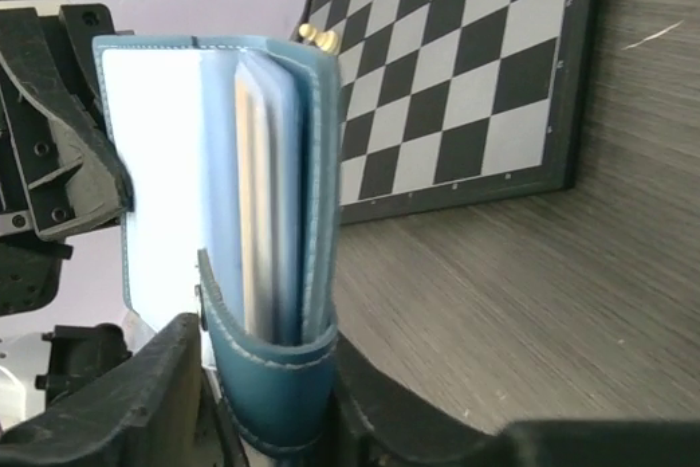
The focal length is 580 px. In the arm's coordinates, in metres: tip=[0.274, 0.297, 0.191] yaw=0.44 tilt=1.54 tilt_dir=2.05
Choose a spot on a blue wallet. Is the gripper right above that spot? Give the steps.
Blue wallet: at (164, 73)
Spot straight below the gripper: (627, 454)
Error right in the image ≈ 0.011 m, after correcting for the viewing angle (in raw pixels, the point is left of the landing spot)
Error up in the image ≈ 0.064 m
Image right, in the arm's axes = (cos(yaw), sin(yaw)) = (cos(0.44), sin(0.44)) = (0.905, 0.426)
Image up, in the arm's axes = (-sin(yaw), cos(yaw)) = (-0.426, 0.905)
Move = error right × image right + error up × image up = 0.011 × (0.905, 0.426) + 0.064 × (-0.426, 0.905) = (-0.017, 0.063) m
Target = tip + move = (0.274, 0.297) + (-0.017, 0.063) = (0.257, 0.360) m
Length of the move = √((-0.017)² + 0.063²) = 0.065 m
Lined up (within 0.02 m)? 0.065 ≥ 0.02, so no
